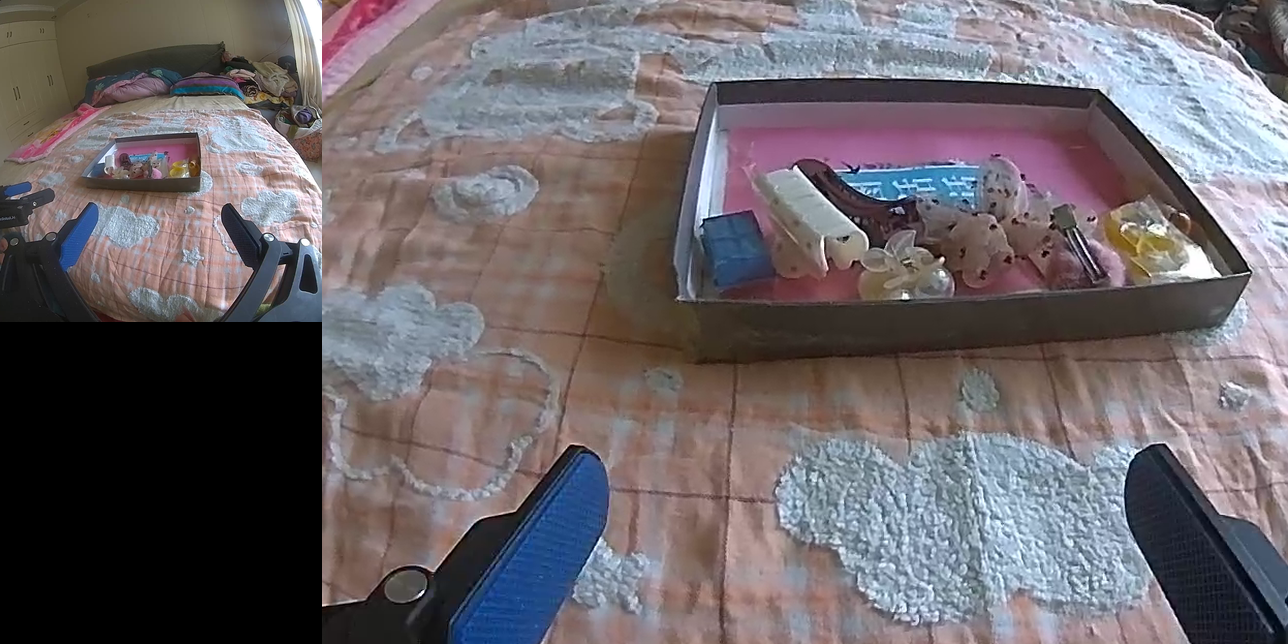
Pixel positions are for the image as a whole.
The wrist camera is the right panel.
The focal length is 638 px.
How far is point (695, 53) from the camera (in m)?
0.52
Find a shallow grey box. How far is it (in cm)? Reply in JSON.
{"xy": [967, 326], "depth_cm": 29.1}
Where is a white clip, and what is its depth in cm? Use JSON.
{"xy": [812, 222], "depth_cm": 31.0}
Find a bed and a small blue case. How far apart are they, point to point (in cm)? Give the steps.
Bed: pixel (347, 243), depth ≈ 32.7 cm
Small blue case: pixel (733, 243), depth ≈ 31.5 cm
Offset in the image plane ≈ 28.3 cm
Depth offset = 32.7 − 31.5 = 1.2 cm
Straight-line distance = √(offset in the image plane² + depth offset²) = √(28.3² + 1.2²) = 28.3 cm
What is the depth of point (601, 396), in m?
0.27
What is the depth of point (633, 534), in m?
0.23
